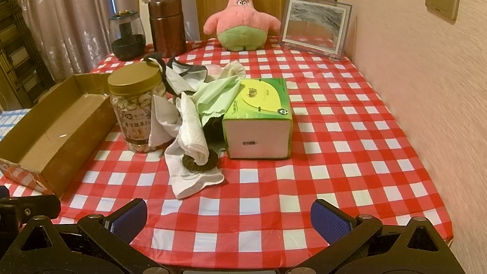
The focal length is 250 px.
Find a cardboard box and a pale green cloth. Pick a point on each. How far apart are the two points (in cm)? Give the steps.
Cardboard box: pixel (43, 151), depth ≈ 43.9 cm
Pale green cloth: pixel (213, 98), depth ≈ 39.6 cm
Difference across the image ≈ 39.0 cm
Depth difference = 43.9 − 39.6 = 4.3 cm
Total distance = √(difference across the image² + depth difference²) = √(39.0² + 4.3²) = 39.2 cm
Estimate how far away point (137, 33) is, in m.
0.77
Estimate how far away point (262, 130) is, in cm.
35.5
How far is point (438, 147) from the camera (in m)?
0.31
